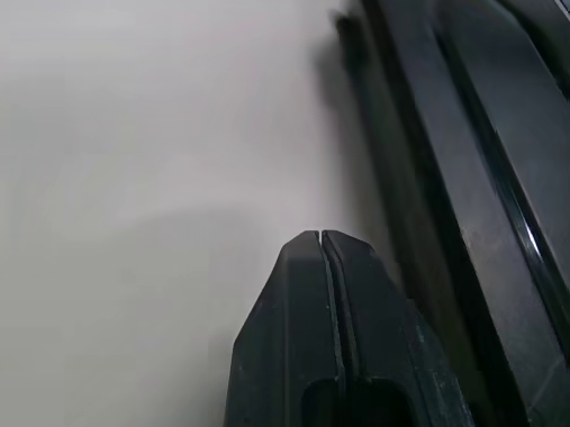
Find the distance between the spot at (325, 214) and the case at (506, 175). Report lengths in metres. No need to be exact.
=> 0.05
what is distance of the case at (506, 175) to the camera
Report lengths in metres. No need to be exact.
=> 0.11
what is distance between the spot at (381, 146) and the spot at (459, 16)
Report lengths in metres. No need to be exact.
=> 0.05
